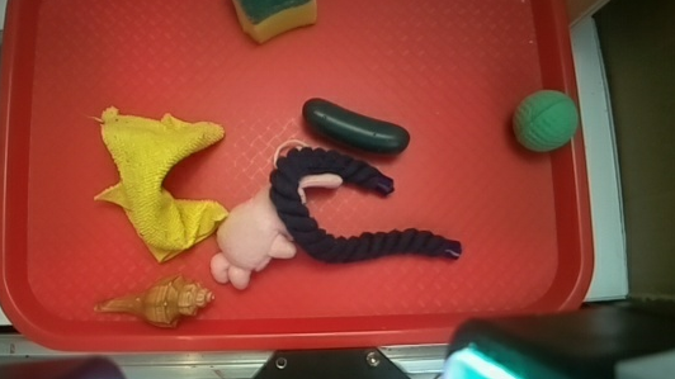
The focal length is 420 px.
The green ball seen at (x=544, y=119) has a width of 41 mm.
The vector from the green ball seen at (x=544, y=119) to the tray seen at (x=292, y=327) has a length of 216 mm.
